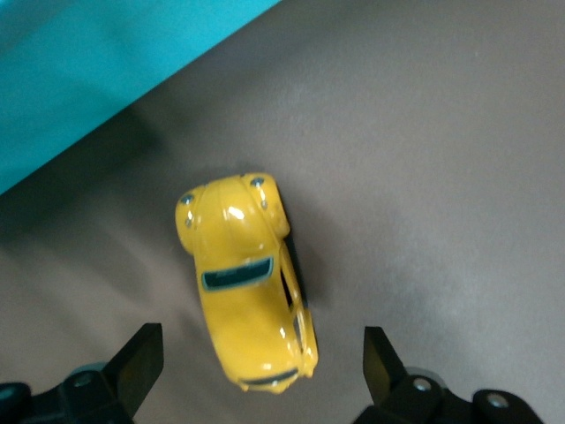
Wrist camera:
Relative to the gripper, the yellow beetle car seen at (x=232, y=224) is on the left.
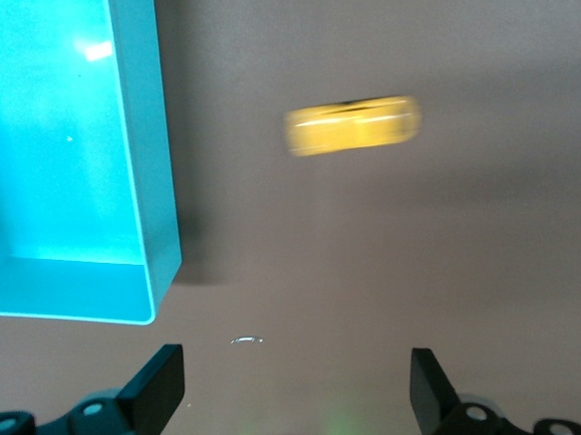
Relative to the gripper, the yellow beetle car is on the right.
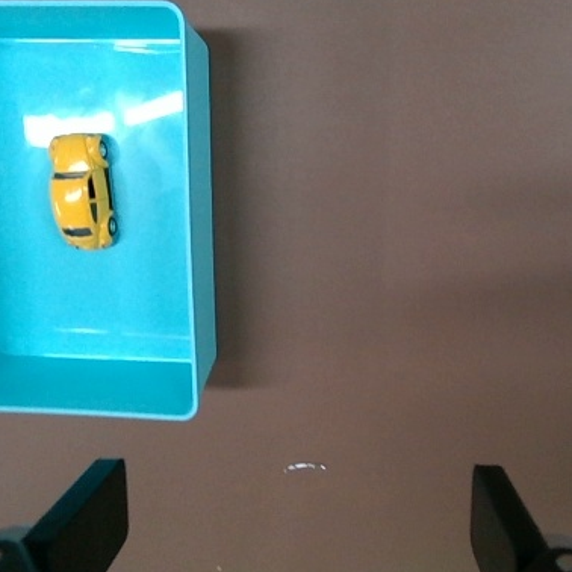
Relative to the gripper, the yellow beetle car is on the left.
